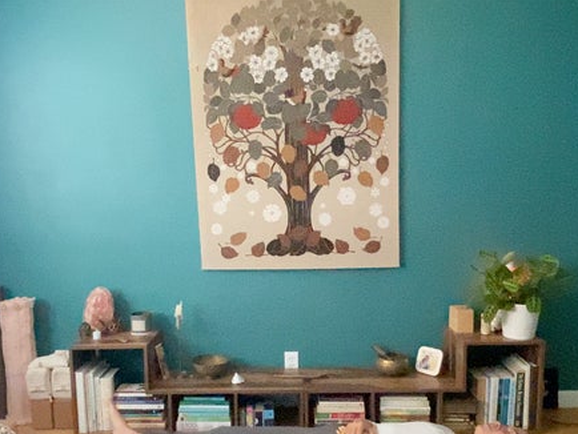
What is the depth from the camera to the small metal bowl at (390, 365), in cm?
316.0
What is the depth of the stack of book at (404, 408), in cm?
301.6
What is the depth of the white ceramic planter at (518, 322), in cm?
296.7
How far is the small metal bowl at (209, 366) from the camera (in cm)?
317.4
